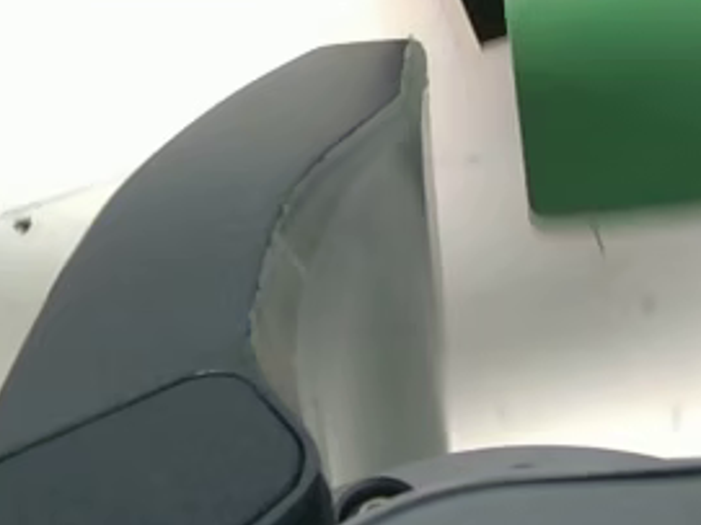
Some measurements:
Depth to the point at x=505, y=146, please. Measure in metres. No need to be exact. 0.29 metres or so.
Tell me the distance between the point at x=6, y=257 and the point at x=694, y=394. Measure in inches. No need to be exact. About 9 inches, straight-line.
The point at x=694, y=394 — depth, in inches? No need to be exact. Looks like 14 inches.
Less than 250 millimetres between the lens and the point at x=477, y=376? no
